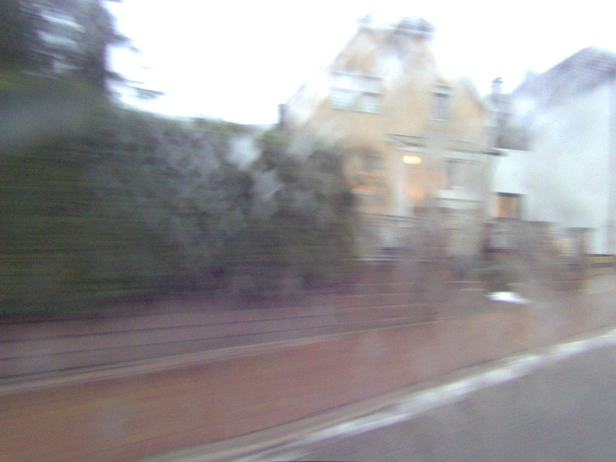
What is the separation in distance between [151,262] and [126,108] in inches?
53.2

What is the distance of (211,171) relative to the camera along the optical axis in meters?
3.96

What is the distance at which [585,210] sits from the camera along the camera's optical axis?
11.5 metres

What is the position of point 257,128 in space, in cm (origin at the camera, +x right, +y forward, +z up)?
(-56, 426, 110)

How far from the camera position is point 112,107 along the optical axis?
11.5ft

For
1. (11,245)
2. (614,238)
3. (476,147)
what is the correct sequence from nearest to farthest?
(11,245), (614,238), (476,147)

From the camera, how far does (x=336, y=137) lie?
185 inches

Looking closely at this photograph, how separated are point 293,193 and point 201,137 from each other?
1.17 metres

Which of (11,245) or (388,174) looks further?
(388,174)

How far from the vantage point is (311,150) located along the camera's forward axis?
188 inches

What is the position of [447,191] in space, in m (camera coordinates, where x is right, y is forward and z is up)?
(4.47, 12.04, 1.22)

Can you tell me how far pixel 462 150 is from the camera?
12.1 meters

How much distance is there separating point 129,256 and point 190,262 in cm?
54

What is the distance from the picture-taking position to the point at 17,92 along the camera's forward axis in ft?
10.3

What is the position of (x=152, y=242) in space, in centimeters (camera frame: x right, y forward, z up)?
(-145, 358, -10)

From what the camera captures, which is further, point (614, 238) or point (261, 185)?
point (614, 238)

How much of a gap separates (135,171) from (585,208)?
12.8 m

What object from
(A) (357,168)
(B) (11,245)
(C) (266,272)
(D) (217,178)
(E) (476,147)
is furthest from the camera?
(E) (476,147)

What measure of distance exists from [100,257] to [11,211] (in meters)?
0.71

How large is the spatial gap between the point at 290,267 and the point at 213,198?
1.19m

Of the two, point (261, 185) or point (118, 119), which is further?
point (261, 185)

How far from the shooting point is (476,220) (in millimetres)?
12149

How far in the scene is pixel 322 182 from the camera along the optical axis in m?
4.69
